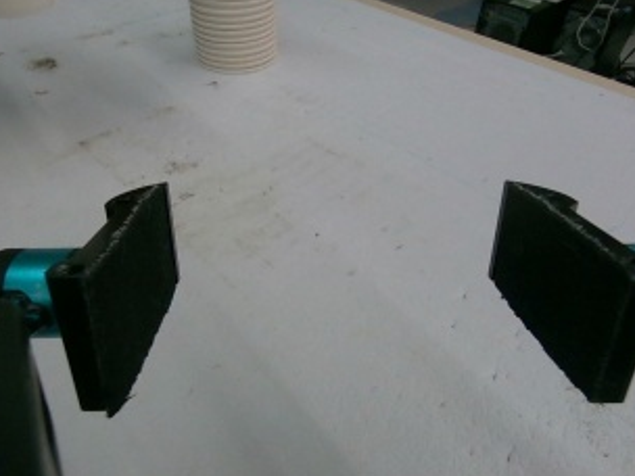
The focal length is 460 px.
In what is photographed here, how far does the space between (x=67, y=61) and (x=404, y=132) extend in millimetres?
303

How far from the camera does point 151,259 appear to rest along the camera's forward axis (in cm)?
9.5

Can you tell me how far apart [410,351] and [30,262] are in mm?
158

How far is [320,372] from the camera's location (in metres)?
0.191

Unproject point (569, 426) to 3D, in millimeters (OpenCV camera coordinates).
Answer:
(98, 74, 180)

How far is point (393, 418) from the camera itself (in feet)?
0.587

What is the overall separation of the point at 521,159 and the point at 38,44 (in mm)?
433

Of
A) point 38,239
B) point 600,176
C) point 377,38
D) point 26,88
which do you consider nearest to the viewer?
point 38,239

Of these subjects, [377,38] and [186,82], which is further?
[377,38]

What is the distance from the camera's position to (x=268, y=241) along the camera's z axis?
0.801ft

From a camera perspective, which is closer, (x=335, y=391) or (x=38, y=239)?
(x=335, y=391)

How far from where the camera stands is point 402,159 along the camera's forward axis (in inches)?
11.93

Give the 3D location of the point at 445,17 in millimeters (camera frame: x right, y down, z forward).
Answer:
(677, -1166, 2414)

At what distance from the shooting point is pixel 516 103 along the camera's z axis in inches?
14.36

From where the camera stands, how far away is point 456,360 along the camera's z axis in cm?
19.9

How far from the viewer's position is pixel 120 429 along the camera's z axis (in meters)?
0.170

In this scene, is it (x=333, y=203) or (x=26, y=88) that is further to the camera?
(x=26, y=88)

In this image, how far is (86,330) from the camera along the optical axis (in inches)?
2.69

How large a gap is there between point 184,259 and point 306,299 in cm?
6.7

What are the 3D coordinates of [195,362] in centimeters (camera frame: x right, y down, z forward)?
(-5.2, 5.3, 19.1)

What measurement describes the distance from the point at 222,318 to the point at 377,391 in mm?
76

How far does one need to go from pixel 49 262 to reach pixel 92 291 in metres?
0.019

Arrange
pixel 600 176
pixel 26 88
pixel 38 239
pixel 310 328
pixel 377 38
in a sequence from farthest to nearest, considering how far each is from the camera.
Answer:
1. pixel 377 38
2. pixel 26 88
3. pixel 600 176
4. pixel 38 239
5. pixel 310 328
